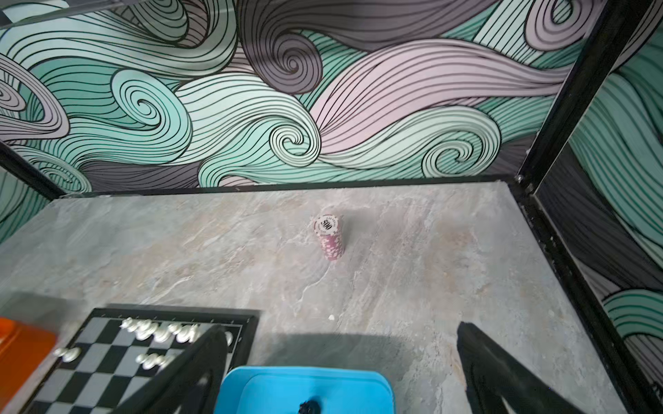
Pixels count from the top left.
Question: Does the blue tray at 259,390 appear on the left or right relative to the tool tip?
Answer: left

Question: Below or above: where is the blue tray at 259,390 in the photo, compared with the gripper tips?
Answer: below

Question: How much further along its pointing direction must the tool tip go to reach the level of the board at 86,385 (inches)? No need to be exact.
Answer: 4 in

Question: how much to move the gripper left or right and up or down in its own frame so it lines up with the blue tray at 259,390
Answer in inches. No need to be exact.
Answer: left: 4 in; down: 9 in

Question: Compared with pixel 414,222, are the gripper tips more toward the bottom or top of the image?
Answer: bottom

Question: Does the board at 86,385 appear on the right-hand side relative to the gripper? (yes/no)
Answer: no

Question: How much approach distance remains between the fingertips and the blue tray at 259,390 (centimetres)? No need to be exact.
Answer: 10 cm

